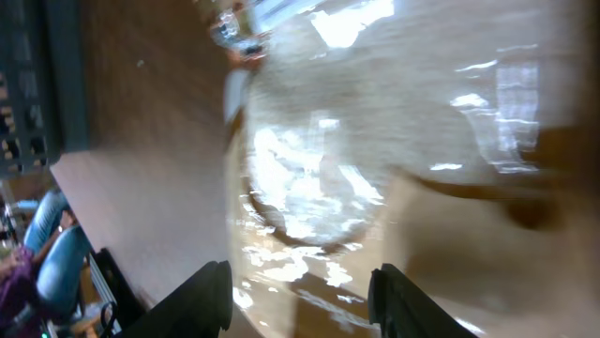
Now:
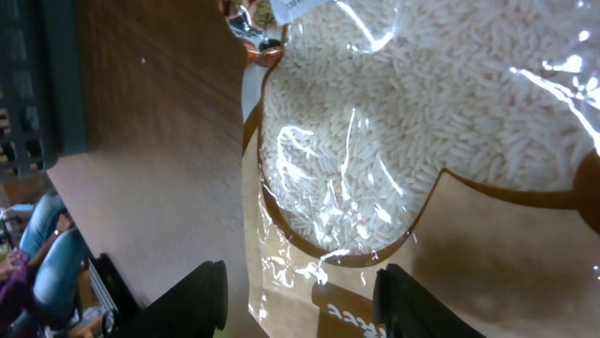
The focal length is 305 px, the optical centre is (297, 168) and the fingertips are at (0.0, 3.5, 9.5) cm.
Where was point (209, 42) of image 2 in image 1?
[197, 46]
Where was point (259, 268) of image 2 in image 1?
[241, 258]
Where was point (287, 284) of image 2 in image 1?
[263, 271]
